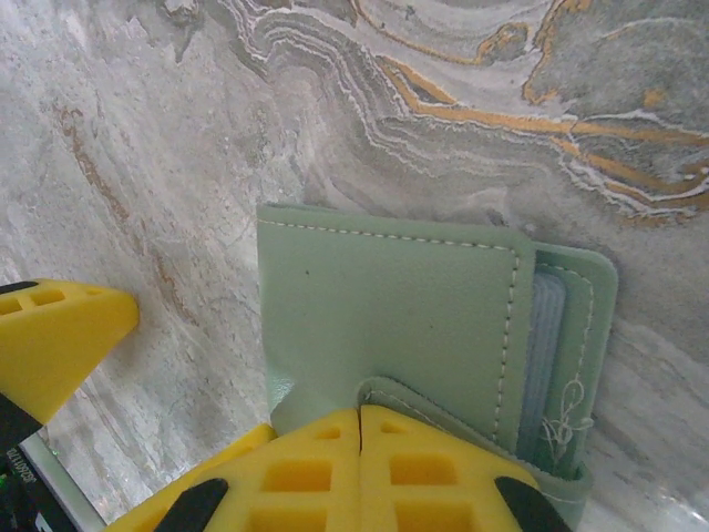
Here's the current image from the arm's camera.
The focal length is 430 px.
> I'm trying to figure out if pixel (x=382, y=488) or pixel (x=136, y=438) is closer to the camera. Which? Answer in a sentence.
Pixel (x=382, y=488) sits closer.
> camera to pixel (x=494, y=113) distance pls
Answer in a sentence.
It's about 8.5 cm away.
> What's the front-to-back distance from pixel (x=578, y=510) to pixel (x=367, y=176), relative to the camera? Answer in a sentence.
Pixel (x=367, y=176) is 2.5 cm farther back.
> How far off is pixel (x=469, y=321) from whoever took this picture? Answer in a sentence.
Its depth is about 7.9 cm.
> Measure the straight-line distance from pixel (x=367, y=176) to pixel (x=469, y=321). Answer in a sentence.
I get 4.5 cm.
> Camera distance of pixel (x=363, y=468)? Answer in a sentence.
The depth is 6.7 cm.
